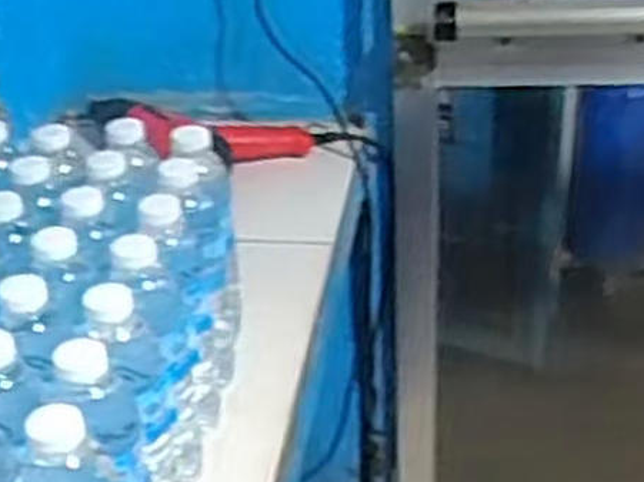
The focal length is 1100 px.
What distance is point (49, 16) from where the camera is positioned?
1266 millimetres

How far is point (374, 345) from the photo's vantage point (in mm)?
1512

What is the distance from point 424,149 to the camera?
216.4 centimetres

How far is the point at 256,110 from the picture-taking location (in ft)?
4.63

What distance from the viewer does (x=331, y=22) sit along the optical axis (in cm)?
132.9

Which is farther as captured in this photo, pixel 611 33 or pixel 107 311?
pixel 611 33

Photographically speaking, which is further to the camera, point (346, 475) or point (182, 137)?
point (346, 475)

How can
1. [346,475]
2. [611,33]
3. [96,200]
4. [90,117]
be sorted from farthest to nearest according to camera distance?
[346,475] > [90,117] > [611,33] > [96,200]

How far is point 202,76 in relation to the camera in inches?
53.77

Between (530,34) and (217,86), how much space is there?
386 millimetres

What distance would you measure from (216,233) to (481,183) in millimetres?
1411

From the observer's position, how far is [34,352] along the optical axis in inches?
29.15

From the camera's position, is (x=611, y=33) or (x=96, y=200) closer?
(x=96, y=200)

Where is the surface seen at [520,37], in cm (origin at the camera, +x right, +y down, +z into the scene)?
(21.2, -22.0, 122.7)

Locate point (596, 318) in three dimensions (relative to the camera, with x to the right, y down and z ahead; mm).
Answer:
(565, 163, 2360)

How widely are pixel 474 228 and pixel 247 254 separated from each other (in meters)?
1.19

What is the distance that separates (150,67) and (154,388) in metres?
0.71

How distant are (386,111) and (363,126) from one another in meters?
0.03

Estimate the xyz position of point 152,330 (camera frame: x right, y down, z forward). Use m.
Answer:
(-0.117, 0.061, 0.749)

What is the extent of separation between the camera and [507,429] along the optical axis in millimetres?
2244

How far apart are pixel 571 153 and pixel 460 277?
1.128 ft

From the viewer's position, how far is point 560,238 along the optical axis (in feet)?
7.62

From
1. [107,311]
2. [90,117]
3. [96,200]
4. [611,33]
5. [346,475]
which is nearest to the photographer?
[107,311]
